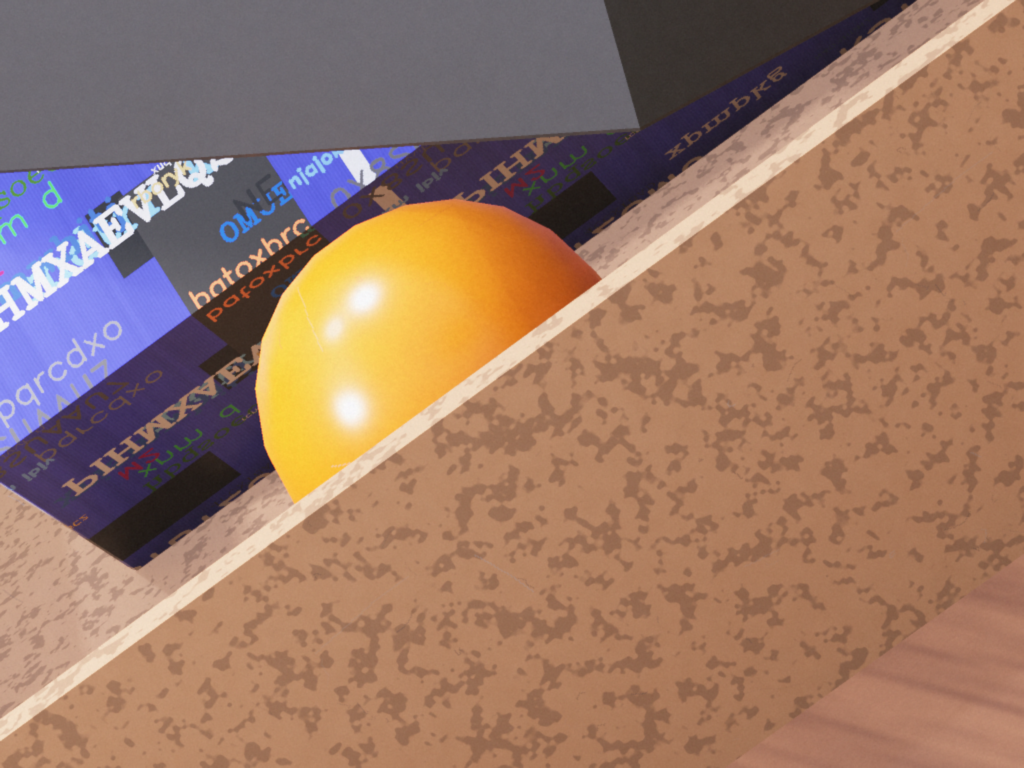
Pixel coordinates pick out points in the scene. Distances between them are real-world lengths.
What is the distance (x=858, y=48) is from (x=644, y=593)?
221mm

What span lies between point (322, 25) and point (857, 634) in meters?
0.139

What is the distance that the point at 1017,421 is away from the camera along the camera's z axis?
72.3 centimetres

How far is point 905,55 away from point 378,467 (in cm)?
22.5

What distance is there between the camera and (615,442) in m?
0.714

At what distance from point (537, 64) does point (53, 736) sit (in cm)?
13.2

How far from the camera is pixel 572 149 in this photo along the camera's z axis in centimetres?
89.1

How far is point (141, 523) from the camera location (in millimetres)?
919

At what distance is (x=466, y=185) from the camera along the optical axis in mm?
880

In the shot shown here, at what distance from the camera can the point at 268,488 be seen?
926mm

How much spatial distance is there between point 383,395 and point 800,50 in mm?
166

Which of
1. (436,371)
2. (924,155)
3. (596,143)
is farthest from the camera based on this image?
(596,143)

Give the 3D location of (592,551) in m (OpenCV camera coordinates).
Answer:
(0.012, 0.025, 0.720)

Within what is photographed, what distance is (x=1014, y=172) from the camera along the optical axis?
2.323ft

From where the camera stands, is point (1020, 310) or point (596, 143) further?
point (596, 143)

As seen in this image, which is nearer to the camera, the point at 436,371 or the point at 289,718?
the point at 289,718

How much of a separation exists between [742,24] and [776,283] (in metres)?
0.067

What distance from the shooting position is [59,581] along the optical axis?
956 mm

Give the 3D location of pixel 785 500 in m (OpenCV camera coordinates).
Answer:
(0.041, 0.018, 0.721)

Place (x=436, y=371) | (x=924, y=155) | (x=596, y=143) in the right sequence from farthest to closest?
(x=596, y=143) → (x=436, y=371) → (x=924, y=155)

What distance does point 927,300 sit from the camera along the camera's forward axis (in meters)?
0.713

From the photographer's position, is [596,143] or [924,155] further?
[596,143]

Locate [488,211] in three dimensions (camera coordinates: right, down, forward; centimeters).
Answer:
(-0.4, -2.9, 79.9)
